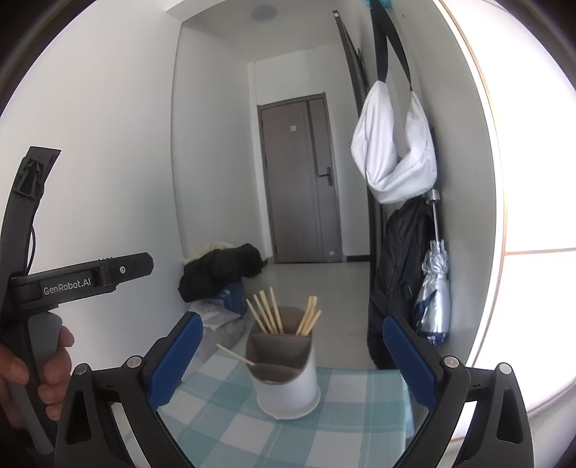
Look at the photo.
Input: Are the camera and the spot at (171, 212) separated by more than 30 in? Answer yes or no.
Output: Yes.
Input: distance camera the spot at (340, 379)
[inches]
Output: 15.1 in.
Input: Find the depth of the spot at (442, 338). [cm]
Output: 35.8 cm.
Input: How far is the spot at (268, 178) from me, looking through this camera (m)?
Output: 2.524 m.
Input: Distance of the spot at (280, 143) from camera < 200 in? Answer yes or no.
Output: Yes.
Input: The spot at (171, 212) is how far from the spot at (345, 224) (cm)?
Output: 179.8 cm.
